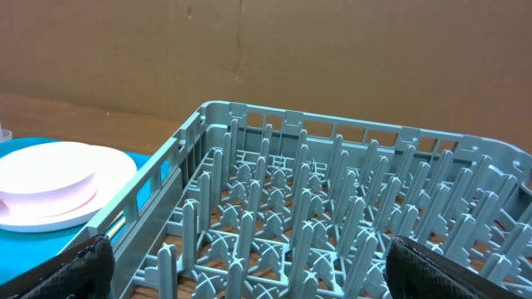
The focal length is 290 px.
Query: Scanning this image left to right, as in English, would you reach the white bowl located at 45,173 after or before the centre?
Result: Before
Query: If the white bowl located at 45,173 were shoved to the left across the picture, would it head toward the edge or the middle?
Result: The edge
